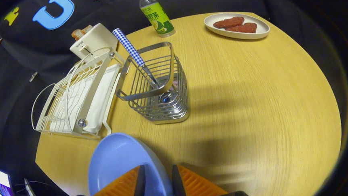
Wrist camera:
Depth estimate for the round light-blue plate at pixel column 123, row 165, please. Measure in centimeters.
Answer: roughly 16.9cm
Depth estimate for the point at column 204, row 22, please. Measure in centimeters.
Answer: roughly 32.2cm
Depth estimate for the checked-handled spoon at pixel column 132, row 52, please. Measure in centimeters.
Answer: roughly 18.1cm
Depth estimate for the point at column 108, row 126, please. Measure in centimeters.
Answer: roughly 24.6cm
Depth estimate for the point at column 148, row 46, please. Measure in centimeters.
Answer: roughly 18.4cm
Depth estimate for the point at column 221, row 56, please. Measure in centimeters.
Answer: roughly 26.2cm
